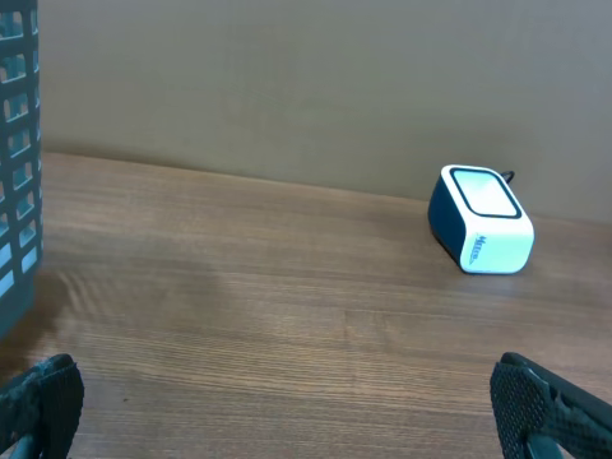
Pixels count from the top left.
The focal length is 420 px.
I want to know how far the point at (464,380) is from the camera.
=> 0.340 m.
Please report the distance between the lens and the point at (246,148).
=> 0.607 m.
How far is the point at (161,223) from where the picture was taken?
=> 0.470 m.
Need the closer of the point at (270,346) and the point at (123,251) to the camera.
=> The point at (270,346).
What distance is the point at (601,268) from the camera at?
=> 0.553 m.
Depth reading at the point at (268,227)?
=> 0.501 m.
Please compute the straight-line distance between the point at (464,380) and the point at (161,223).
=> 0.348 m.
